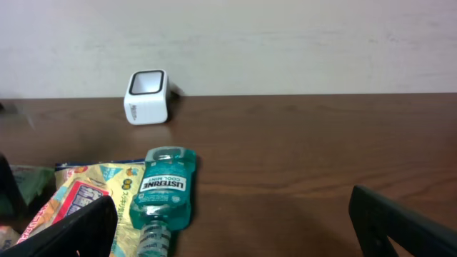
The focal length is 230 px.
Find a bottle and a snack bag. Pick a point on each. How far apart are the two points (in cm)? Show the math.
Bottle: at (159, 213), depth ~ 26.0 cm
Snack bag: at (86, 182), depth ~ 29.1 cm
Difference in the image plane ~ 10.5 cm
Depth difference = 29.1 - 26.0 = 3.1 cm
Total distance = sqrt(difference in the image plane**2 + depth difference**2) = sqrt(10.5**2 + 3.1**2) = 10.9 cm
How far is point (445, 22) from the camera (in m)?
0.479
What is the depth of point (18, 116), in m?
0.587
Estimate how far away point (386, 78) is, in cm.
54.9
